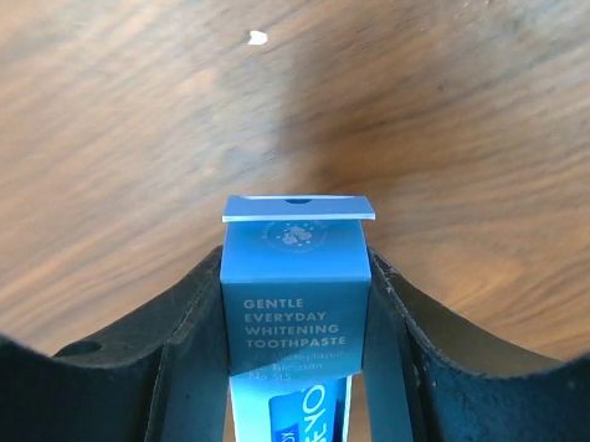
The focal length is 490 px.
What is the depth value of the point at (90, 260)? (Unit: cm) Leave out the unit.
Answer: 22.4
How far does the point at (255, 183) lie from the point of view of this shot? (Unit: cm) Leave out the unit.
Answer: 18.3
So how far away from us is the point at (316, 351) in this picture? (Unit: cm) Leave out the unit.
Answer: 13.0
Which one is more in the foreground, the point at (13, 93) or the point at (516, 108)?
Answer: point at (516, 108)
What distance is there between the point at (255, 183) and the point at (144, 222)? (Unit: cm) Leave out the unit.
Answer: 5.5
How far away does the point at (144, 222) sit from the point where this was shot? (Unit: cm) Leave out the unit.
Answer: 20.5
